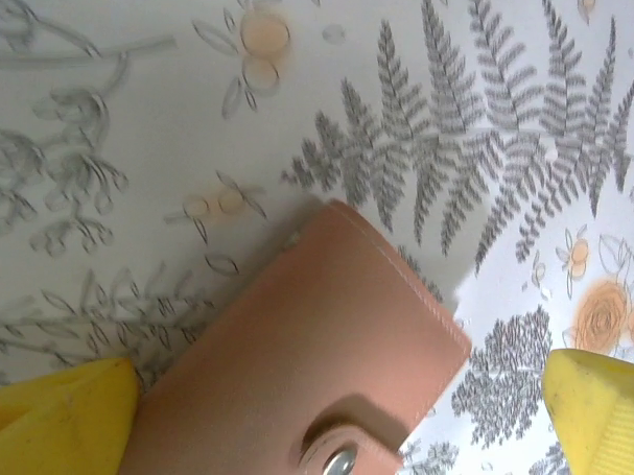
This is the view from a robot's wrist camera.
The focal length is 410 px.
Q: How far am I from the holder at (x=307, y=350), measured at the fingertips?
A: 11 millimeters
